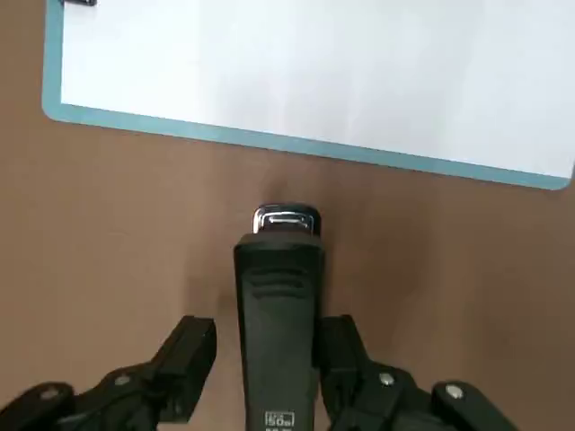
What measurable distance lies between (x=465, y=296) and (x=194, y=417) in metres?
0.19

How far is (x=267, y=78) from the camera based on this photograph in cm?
19.5

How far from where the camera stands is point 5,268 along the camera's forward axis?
213 mm

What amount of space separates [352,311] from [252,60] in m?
0.16

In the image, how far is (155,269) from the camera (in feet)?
0.69

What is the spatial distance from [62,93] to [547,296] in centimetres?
31.3

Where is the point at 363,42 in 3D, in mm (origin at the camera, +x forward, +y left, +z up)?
(192, -41, 99)

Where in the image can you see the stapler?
(278, 322)

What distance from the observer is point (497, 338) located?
0.21 metres

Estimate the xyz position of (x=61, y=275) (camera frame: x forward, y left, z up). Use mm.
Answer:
(213, 142, -35)

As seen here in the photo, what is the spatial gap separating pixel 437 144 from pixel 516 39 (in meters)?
0.07

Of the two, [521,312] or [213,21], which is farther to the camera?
[521,312]

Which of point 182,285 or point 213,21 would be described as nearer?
point 213,21

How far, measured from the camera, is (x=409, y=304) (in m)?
0.21

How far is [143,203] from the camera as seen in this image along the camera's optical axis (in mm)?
207

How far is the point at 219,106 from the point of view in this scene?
198 millimetres

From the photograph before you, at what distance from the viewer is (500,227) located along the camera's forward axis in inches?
8.11
